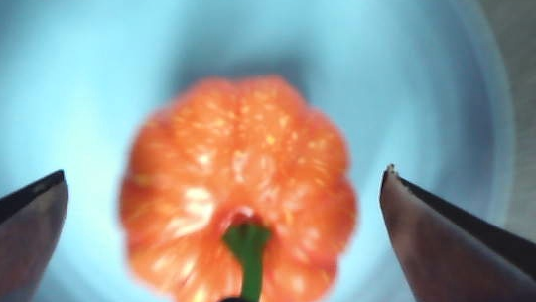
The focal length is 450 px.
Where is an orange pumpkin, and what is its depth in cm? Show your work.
Location: (237, 192)
Opposite edges: (119, 200), (355, 200)
Apparent span = 355 − 119 = 236 px
Actual span ≈ 7.1 cm
Depth = focal length × actual span ÷ apparent span = 450 × 7.1 ÷ 236 = 13.5 cm
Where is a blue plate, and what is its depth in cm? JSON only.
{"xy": [51, 38], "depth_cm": 17.9}
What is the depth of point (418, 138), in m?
0.179
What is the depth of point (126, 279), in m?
0.189
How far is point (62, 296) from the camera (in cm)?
18.6
